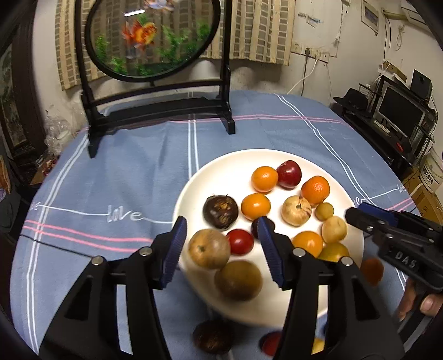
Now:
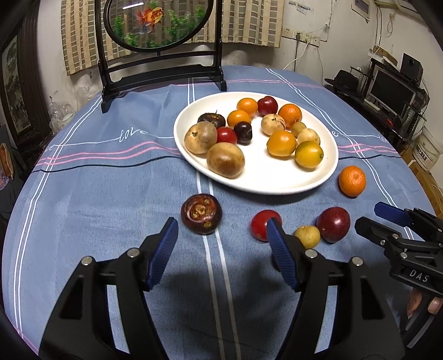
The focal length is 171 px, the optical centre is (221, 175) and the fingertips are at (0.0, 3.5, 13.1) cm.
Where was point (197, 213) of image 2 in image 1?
[210, 344]
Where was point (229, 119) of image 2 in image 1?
[243, 207]
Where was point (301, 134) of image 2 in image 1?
[328, 227]
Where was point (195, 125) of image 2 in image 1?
[201, 234]
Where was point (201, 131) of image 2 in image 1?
[209, 248]
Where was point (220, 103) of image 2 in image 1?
[229, 169]
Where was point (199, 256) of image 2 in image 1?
out of view
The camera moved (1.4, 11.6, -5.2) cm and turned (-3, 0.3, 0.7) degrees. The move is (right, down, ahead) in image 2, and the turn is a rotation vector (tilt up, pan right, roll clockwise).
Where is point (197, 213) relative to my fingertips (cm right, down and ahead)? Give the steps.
In image 1: (210, 344)
Lens distortion: too large to triangulate
Depth: about 15.8 cm
Right of the camera = (x - centre x) * depth / focal length = (197 - 221) * 15.8 / 171 = -2.2 cm
Down from the camera = (y - centre y) * depth / focal length = (213 - 175) * 15.8 / 171 = 3.5 cm
From the fingertips = (right, down, depth) - fingertips = (-2.2, 3.5, 15.8) - (0.0, 3.5, 13.1) = (-2.2, 0.0, 2.7) cm
Between the fingers? no
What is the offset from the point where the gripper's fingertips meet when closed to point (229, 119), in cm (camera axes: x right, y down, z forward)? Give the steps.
In image 1: (243, 207)
Lens distortion: small
Without the rotation = (243, 207) rotated by (3, -0.3, -0.7) degrees = (242, 198)
Parallax in y = 198 - 119 = 79 px
Pixels from centre = 198 - 175 = 23 px
Depth = (focal length * move down - pixels from centre * move ahead) / parallax = (171 * 11.6 - 23 * (-5.2)) / 79 = (1983.6 - (-119.6)) / 79 = 2103.2 / 79 = 26.6 cm
Right of the camera: about 1.2 cm
Down from the camera: about -9.1 cm
From the fingertips = (right, down, depth) - fingertips = (1.2, -9.1, 26.6) - (0.0, 3.5, 13.1) = (1.2, -12.6, 13.5) cm
Between the fingers? no
